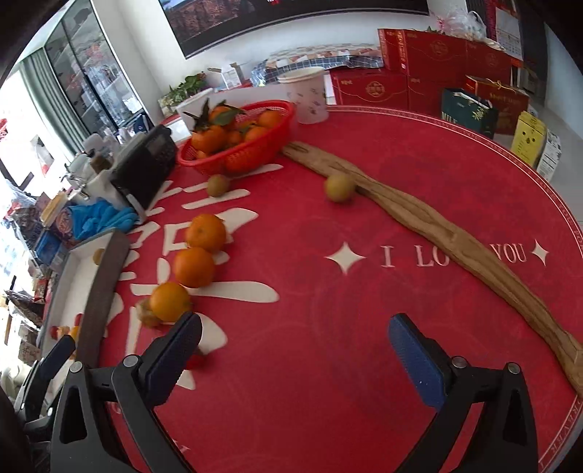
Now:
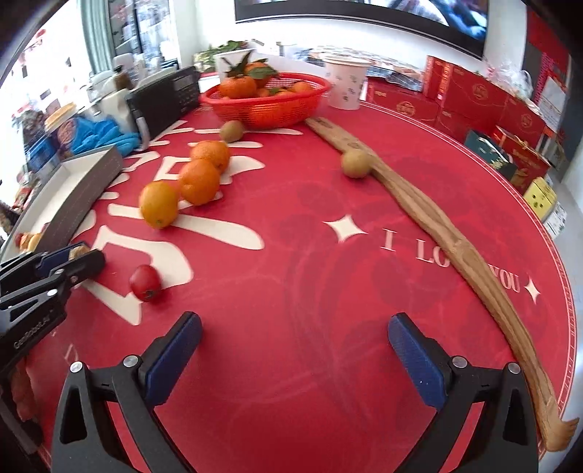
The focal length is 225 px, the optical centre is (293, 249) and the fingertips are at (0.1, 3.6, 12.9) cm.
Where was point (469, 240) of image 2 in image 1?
[465, 229]
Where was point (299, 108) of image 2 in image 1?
[273, 142]
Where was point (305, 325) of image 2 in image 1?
[331, 356]
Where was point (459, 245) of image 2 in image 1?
[455, 239]
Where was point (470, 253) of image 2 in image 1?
[468, 243]
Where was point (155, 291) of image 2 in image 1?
[198, 359]
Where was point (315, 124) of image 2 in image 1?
[292, 152]
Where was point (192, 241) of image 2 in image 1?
[216, 307]
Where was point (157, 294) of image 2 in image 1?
[202, 360]
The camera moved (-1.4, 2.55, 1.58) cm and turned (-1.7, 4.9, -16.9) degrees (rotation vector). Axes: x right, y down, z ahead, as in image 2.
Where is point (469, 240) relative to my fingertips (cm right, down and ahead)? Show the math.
Match in image 1: (465, 229)
Lens distortion: too large to triangulate
Estimated depth ≈ 14.6 cm
Right of the camera ≈ 14.8 cm
Down from the camera ≈ -0.7 cm
Offset = (right, down, depth) - fingertips = (14.8, -0.7, 14.6) - (0.1, 3.6, 12.9) = (14.7, -4.3, 1.7) cm
Between the fingers? no
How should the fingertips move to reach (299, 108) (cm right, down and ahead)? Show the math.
Match in image 1: (273, 142)
Lens distortion: too large to triangulate
Estimated depth ≈ 22.0 cm
Right of the camera ≈ 0.7 cm
Down from the camera ≈ -16.0 cm
Offset = (right, down, depth) - fingertips = (0.7, -16.0, 22.0) - (0.1, 3.6, 12.9) = (0.6, -19.6, 9.1) cm
Between the fingers? no
